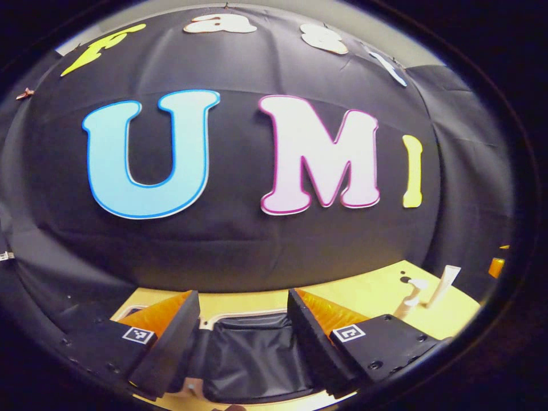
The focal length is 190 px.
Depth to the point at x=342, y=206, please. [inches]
18.6in
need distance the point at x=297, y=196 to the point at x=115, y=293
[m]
0.698m
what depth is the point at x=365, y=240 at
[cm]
53.8cm
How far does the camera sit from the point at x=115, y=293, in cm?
38.0cm
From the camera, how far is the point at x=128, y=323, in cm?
5.7cm
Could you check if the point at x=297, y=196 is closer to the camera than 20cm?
no
